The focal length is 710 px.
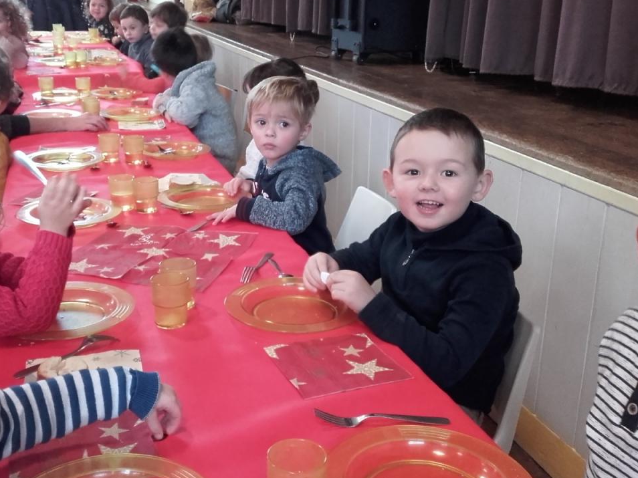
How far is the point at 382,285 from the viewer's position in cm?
169

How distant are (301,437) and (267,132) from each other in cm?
137

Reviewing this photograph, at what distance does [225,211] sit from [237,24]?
463 cm

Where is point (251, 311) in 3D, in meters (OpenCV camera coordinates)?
(-0.13, 0.14, 1.33)

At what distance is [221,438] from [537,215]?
54.9 inches

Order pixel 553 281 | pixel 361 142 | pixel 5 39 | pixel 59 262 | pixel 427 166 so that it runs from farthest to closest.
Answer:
pixel 5 39 > pixel 361 142 > pixel 553 281 > pixel 427 166 > pixel 59 262

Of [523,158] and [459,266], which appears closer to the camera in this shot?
[459,266]

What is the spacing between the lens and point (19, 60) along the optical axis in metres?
4.40

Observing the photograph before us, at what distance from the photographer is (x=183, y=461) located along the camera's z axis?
90cm

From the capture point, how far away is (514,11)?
2720mm

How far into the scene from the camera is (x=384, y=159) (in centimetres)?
290

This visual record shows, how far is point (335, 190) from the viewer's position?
134 inches

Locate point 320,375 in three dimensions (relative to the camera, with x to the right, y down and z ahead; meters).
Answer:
(0.00, 0.21, 1.11)

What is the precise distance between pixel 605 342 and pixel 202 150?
64.8 inches

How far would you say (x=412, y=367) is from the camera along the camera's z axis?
45.5 inches

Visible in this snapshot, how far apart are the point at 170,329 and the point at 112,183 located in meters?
0.77

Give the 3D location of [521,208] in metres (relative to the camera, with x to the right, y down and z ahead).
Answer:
(0.60, -0.09, 2.13)

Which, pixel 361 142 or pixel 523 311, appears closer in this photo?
pixel 523 311

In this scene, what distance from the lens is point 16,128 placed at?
2698mm

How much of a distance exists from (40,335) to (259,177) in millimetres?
1135

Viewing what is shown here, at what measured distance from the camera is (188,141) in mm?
2641

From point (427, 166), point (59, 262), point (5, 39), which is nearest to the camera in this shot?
point (59, 262)

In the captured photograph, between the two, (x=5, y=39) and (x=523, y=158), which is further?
(x=5, y=39)
